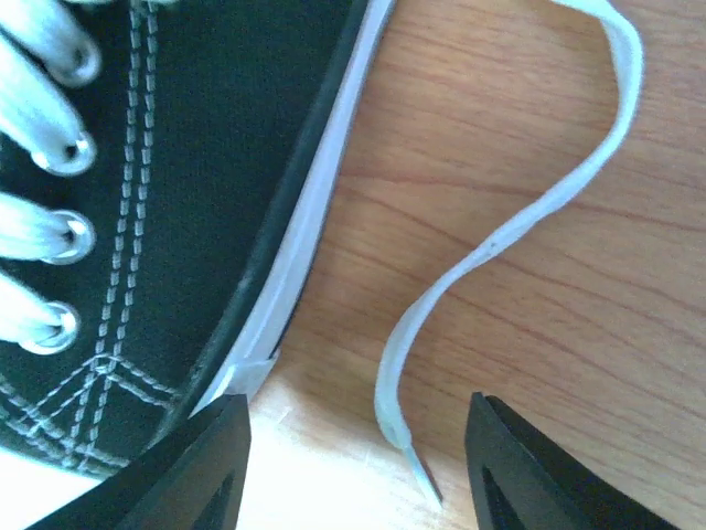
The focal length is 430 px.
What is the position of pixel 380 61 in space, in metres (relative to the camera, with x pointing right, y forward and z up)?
(0.006, 0.104, 0.049)

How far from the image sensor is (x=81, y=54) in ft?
0.24

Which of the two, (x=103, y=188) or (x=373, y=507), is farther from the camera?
(x=373, y=507)

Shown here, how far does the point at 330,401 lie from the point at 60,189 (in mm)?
76

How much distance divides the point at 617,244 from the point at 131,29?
11.1 centimetres

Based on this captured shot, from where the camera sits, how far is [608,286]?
9.9 centimetres

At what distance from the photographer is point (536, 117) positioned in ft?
0.33

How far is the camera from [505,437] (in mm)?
78

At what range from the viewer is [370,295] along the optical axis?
10.8 centimetres

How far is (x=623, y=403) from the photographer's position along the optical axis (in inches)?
3.95

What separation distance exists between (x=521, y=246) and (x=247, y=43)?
0.07m

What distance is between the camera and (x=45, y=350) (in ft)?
0.26

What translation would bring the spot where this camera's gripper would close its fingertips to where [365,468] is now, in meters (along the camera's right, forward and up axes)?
(0.002, 0.015, -0.019)

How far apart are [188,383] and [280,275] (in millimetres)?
28

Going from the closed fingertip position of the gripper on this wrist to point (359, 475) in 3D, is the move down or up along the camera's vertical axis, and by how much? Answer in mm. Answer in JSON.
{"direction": "down", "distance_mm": 21}

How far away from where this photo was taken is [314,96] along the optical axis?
81 mm

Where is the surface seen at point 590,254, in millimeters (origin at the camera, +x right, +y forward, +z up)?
(55, 100, 2)

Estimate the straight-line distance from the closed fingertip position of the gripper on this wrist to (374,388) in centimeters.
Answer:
1.5

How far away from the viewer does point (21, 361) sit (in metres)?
0.08

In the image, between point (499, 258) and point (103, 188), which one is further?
point (499, 258)

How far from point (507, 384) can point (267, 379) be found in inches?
2.38

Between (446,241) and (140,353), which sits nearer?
(140,353)

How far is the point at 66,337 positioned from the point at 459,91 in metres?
0.10

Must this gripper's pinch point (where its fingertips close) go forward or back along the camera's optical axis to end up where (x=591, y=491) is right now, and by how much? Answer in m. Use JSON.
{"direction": "back", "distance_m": 0.038}

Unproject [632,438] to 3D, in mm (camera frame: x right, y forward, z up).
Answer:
(66, 100, -41)
